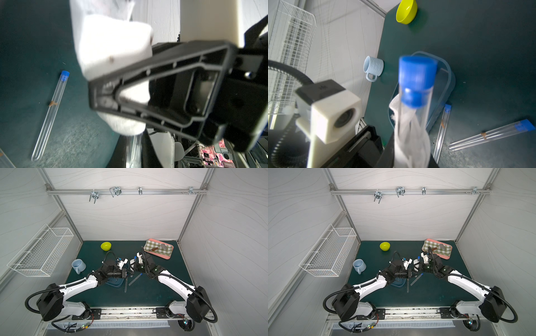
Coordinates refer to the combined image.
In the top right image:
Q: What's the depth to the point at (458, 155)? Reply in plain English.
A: Measured from the camera, the point at (458, 155) is 22 cm away.
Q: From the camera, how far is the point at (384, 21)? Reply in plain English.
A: The camera sees the point at (384, 21) at a depth of 68 cm.
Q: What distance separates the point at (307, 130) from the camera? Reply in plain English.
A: The camera sees the point at (307, 130) at a depth of 9 cm.
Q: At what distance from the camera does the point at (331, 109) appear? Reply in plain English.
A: The point at (331, 109) appears at a camera distance of 7 cm.
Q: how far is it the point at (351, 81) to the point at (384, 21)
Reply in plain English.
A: Straight-line distance, the point at (351, 81) to the point at (384, 21): 46 cm.
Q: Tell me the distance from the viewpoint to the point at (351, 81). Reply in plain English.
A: The photo places the point at (351, 81) at a depth of 60 cm.
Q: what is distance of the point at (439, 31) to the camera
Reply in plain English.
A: The point at (439, 31) has a depth from the camera of 33 cm.
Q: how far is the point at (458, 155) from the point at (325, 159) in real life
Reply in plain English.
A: The point at (325, 159) and the point at (458, 155) are 26 cm apart.
